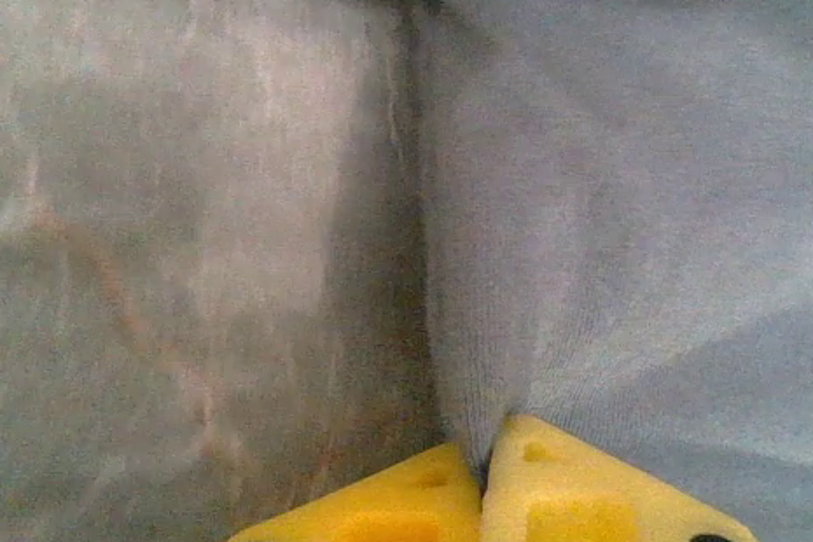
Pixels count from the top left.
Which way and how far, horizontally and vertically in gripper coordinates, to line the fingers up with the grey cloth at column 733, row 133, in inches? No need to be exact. Right: 2 inches / up: 1 inch.
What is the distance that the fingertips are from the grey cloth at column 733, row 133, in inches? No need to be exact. About 3 inches.
